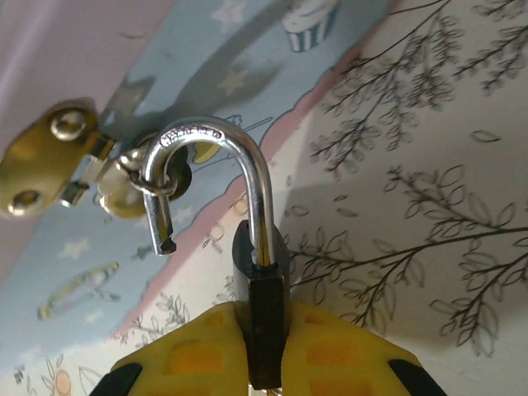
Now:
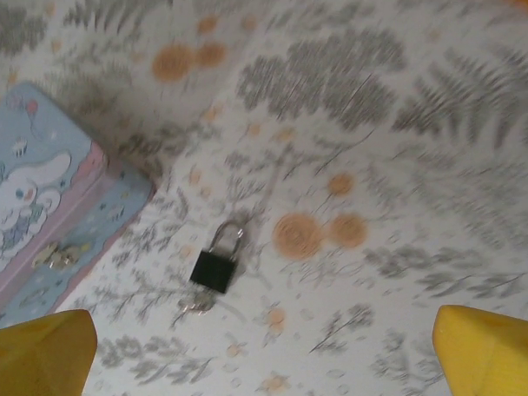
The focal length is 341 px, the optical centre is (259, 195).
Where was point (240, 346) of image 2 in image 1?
out of view
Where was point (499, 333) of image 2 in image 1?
on the gripper
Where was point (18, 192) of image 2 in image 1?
out of view
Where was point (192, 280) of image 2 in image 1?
out of view
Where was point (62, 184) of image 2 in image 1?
out of view
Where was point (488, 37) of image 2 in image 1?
out of view
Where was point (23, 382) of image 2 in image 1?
on the gripper
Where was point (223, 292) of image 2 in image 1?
out of view
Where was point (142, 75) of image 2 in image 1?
out of view
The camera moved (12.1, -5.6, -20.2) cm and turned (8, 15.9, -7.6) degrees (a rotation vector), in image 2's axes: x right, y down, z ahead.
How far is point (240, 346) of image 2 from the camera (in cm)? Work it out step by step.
In image 1: out of view, so can't triangulate
Depth ≈ 26.3 cm
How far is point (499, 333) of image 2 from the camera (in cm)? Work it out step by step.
In image 1: it moves with the camera, so can't triangulate
Depth ≈ 7.3 cm
